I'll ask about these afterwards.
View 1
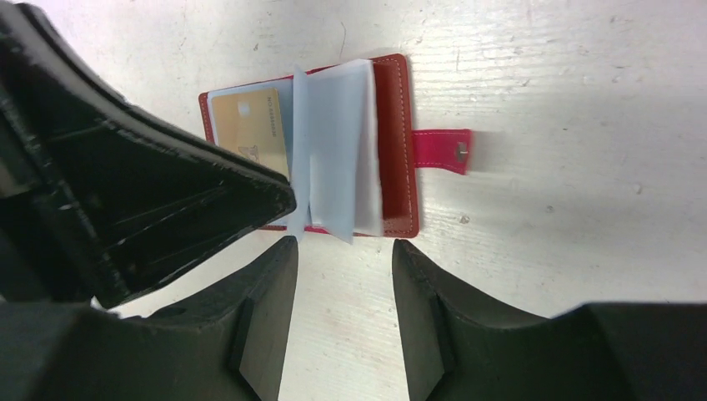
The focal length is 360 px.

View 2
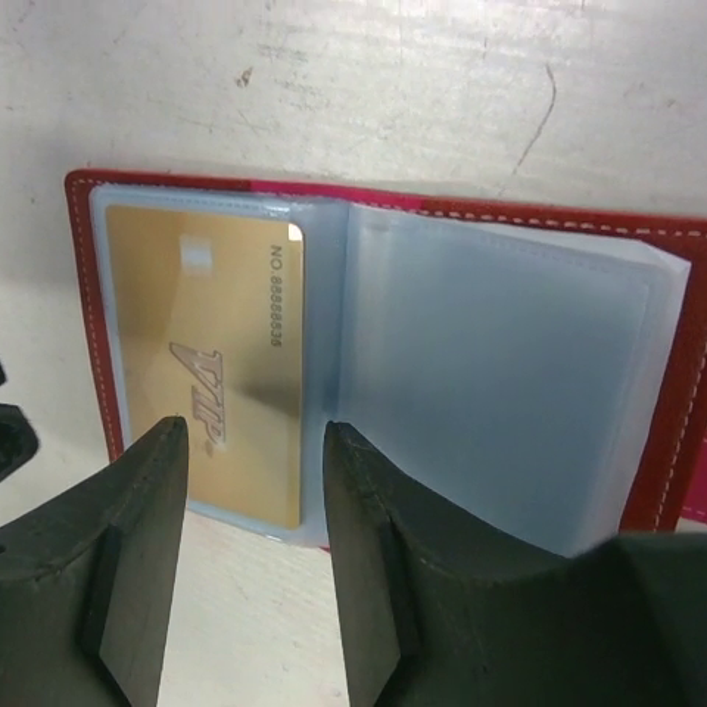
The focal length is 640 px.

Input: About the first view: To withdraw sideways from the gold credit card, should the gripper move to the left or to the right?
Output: Right
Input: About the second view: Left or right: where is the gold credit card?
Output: Left
